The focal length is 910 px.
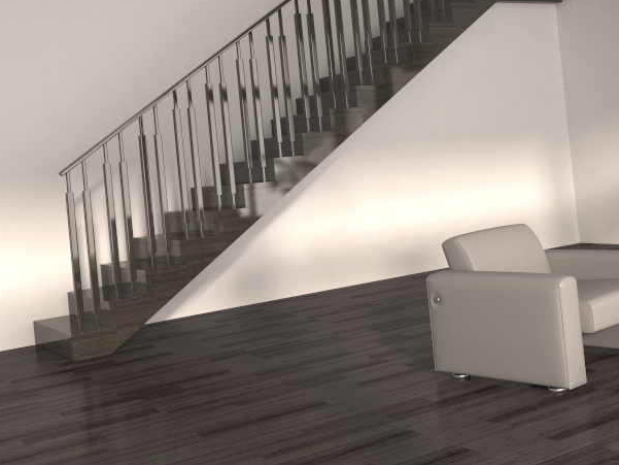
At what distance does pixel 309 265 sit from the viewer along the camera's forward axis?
836 centimetres

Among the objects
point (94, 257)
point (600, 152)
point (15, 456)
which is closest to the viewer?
point (15, 456)

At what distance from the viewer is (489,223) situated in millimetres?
9457

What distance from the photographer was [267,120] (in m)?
8.11

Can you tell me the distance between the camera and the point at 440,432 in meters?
3.90

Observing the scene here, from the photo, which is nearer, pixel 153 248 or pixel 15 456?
pixel 15 456

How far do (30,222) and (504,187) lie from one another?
4865 millimetres

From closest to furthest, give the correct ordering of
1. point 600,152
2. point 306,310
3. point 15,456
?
point 15,456
point 306,310
point 600,152

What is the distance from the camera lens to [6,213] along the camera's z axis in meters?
7.00

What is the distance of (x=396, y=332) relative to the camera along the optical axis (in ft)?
20.1

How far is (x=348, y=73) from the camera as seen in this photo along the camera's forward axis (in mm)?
7949

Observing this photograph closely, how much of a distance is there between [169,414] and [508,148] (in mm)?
5939

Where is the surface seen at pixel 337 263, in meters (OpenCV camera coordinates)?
(0.26, 0.28, 8.51)

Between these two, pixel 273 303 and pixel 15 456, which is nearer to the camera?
pixel 15 456

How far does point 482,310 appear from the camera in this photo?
4.51 meters

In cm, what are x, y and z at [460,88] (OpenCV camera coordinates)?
(156, -148, 924)

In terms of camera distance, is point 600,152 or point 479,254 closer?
point 479,254

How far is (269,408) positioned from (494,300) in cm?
122

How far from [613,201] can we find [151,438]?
22.2 ft

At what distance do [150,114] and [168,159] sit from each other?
40 centimetres

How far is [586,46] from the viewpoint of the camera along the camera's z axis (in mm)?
9629

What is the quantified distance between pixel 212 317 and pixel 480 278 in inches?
138

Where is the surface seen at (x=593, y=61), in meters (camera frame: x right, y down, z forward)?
(3.06, -1.83, 9.58)
